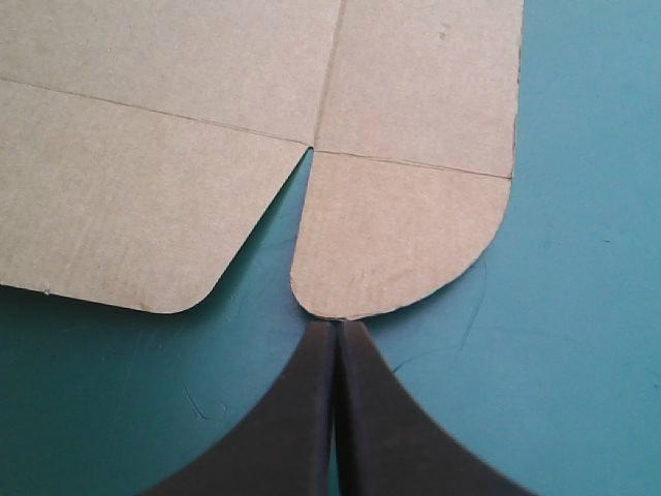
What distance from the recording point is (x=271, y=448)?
0.228ft

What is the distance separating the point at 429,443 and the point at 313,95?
0.18 meters

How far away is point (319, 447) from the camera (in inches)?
2.77

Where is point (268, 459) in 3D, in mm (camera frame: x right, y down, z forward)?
(-8, 30, 67)

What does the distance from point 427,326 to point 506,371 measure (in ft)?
0.10

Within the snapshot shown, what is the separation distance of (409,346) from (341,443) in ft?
0.28

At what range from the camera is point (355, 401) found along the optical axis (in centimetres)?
8.4

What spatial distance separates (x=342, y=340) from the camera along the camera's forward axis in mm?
106

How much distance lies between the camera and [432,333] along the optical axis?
0.18 m

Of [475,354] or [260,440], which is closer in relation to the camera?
[260,440]

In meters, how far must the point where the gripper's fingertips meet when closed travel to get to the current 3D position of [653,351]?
0.13

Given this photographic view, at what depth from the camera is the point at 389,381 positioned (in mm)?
90

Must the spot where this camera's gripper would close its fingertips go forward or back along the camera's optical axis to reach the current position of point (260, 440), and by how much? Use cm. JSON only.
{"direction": "back", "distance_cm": 5.1}

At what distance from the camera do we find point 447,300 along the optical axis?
18.8 centimetres

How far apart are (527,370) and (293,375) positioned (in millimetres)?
115

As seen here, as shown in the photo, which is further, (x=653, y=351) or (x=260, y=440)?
(x=653, y=351)

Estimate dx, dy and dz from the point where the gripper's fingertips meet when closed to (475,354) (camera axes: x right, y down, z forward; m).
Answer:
(0.050, 0.014, 0.058)

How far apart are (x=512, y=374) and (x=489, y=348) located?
11 mm

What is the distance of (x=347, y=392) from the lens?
8.9cm

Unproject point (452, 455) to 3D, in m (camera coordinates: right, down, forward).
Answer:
(0.017, 0.031, 0.069)

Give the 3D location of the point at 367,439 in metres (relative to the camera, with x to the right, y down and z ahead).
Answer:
(0.005, 0.030, 0.072)

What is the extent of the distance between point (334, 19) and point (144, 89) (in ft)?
0.31

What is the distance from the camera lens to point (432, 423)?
0.08 metres
